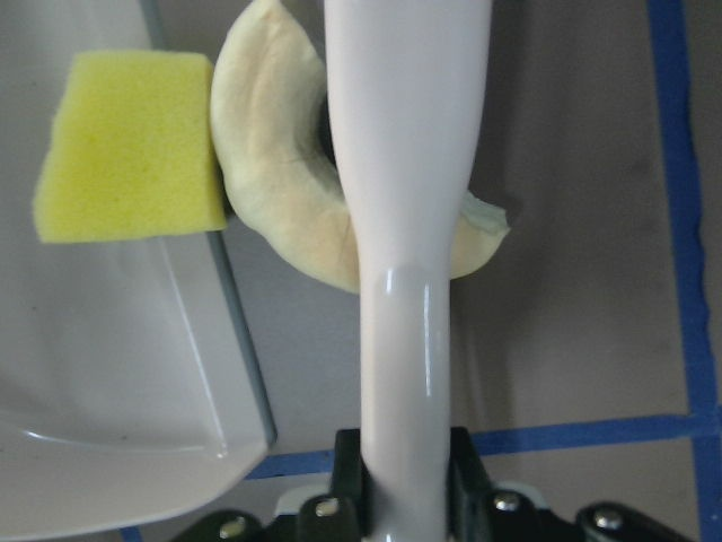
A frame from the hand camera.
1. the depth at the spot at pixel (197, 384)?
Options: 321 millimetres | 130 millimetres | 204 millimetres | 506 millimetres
204 millimetres
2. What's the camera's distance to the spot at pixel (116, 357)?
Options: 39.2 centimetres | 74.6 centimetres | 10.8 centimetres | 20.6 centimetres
20.6 centimetres
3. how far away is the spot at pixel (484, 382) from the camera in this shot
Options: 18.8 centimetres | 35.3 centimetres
18.8 centimetres
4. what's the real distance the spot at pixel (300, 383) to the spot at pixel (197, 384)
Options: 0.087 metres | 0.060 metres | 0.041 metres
0.041 metres
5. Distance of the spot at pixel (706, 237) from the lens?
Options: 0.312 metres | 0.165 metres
0.165 metres
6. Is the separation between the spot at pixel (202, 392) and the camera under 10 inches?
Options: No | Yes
Yes
